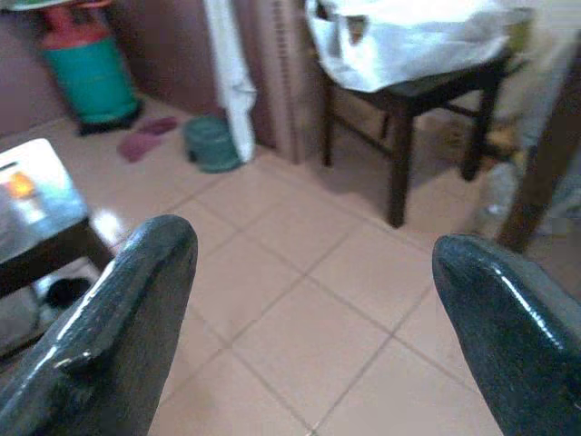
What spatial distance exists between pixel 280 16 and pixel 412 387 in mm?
978

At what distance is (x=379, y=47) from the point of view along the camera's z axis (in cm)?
81.2

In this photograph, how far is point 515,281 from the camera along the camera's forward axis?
0.226 feet

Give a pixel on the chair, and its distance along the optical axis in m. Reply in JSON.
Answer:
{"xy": [408, 100], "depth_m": 0.811}

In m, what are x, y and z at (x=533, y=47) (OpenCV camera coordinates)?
(0.637, -0.453, 0.976)

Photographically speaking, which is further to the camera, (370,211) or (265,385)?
(370,211)

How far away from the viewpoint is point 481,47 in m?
0.858

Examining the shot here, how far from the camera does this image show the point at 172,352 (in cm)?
8.5

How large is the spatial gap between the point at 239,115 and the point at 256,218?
1.244ft

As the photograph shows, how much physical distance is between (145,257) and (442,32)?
90.3cm

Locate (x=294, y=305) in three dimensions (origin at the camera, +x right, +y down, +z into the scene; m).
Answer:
(0.002, 0.218, 0.919)

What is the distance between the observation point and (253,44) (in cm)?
113.2

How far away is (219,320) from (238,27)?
870 millimetres

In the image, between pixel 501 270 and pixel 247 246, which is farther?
pixel 247 246

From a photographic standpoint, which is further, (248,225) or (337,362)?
(248,225)

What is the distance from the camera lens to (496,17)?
835 millimetres

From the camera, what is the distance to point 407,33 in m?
0.789

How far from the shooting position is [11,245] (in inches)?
21.66
